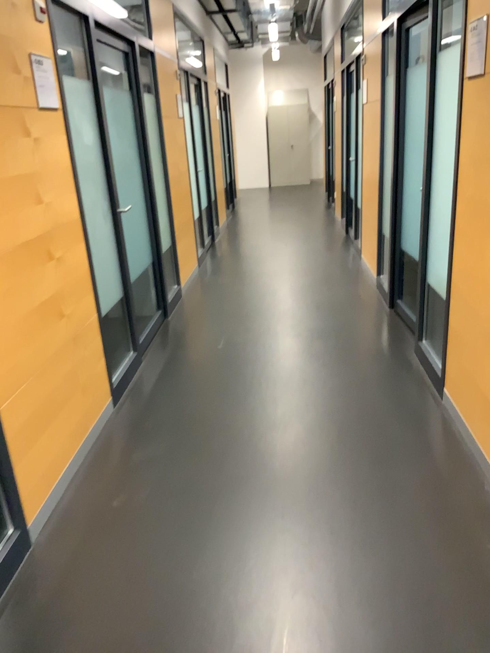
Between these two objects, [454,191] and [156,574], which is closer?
[156,574]

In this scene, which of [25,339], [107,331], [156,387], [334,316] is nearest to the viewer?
[25,339]

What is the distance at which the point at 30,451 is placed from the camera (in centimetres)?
211

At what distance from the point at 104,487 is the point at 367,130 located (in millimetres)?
3899

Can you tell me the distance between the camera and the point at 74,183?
2.63 m

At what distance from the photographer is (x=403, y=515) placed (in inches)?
81.7

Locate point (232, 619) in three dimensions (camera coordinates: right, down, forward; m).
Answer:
(-0.04, 0.93, 1.69)

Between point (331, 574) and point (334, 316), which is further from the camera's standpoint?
point (334, 316)

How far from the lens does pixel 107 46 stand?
3516 millimetres

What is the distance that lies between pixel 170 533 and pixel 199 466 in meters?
0.43

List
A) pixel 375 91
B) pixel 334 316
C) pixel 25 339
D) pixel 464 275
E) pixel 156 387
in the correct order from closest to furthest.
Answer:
pixel 25 339, pixel 464 275, pixel 156 387, pixel 334 316, pixel 375 91

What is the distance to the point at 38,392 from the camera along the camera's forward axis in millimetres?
2174

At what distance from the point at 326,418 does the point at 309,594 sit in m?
1.14

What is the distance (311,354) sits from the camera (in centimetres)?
361

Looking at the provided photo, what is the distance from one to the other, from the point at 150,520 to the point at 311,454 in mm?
791

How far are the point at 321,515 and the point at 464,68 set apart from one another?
1889mm

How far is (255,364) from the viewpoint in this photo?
3.52m

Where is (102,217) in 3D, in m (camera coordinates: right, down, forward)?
(-0.82, -0.59, 3.14)

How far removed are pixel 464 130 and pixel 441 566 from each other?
1.73 metres

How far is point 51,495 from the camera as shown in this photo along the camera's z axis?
2309 millimetres

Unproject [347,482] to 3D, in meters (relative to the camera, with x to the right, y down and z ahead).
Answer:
(0.43, 0.69, 2.30)

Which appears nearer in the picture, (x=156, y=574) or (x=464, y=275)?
(x=156, y=574)

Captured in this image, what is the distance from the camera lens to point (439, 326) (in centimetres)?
276
